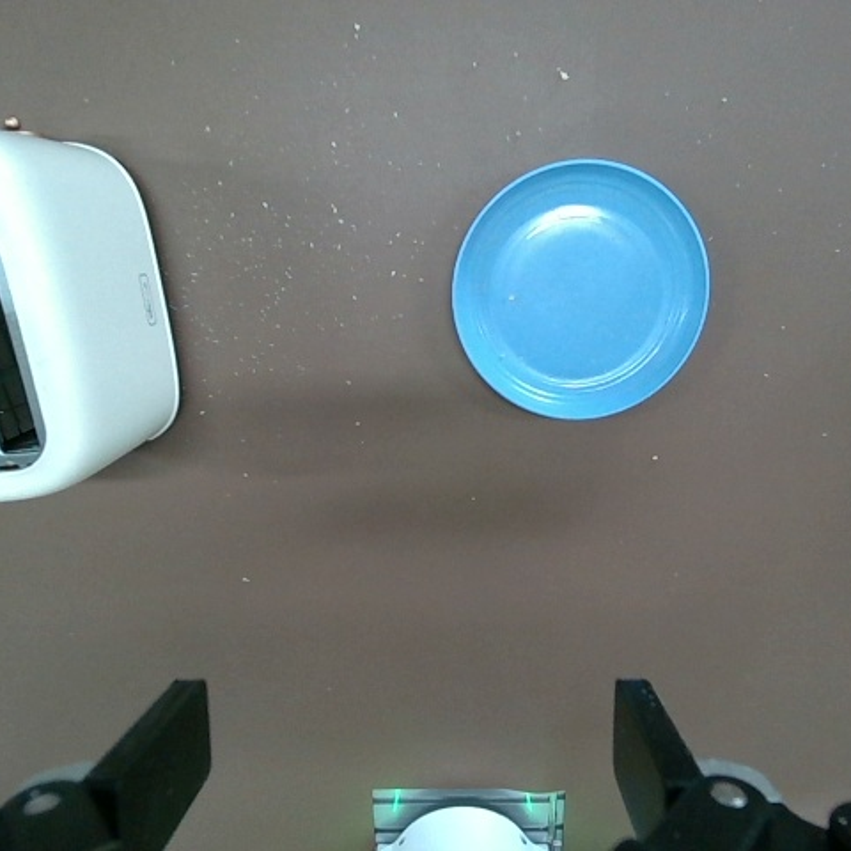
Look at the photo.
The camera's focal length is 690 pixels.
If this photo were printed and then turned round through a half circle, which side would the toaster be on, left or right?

right

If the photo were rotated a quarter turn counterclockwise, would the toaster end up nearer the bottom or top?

bottom

